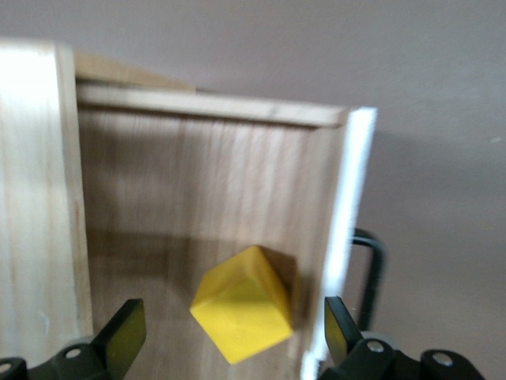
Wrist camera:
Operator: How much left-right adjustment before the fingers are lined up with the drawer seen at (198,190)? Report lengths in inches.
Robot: left 1.0 inches
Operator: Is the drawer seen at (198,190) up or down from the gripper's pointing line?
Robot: up
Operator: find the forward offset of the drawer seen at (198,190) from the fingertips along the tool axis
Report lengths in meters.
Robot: 0.047 meters
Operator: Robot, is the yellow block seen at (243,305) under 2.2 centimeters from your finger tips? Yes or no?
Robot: yes
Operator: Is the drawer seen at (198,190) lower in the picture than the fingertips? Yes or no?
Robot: no
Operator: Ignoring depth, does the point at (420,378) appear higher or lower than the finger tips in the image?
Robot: lower
